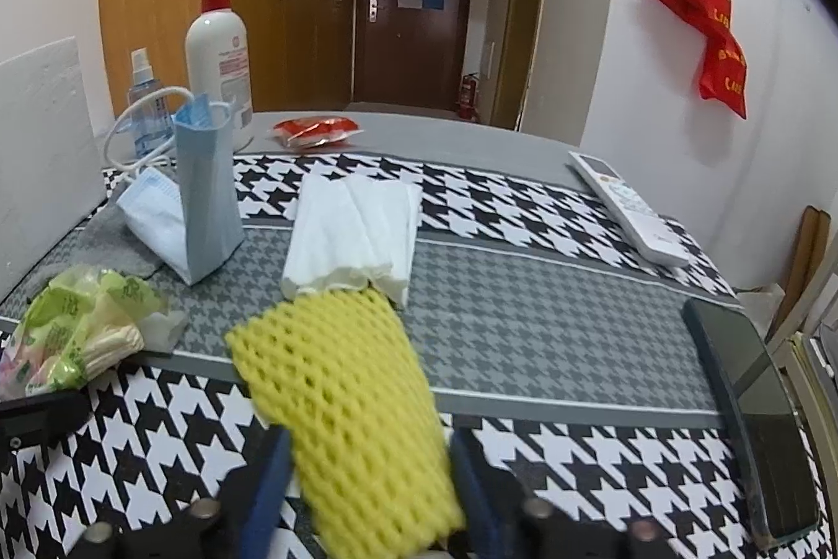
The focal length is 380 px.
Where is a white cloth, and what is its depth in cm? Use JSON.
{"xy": [354, 224], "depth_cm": 18.9}
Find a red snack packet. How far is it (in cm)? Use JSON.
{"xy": [305, 131], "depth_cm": 29.8}
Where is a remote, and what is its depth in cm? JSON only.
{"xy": [649, 232], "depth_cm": 22.1}
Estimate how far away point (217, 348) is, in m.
0.158
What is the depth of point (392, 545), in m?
0.094
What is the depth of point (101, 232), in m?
0.200
